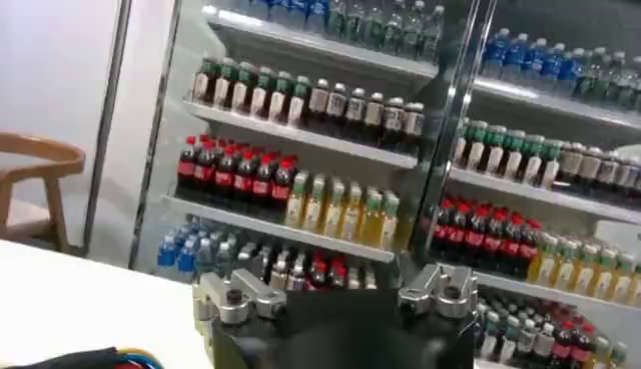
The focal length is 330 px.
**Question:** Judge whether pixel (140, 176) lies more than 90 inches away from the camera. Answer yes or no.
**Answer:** no

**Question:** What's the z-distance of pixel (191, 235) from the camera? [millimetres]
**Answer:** about 1333 millimetres

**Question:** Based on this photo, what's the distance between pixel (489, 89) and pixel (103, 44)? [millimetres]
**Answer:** about 1907 millimetres

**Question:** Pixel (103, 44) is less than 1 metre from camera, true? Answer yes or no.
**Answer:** no

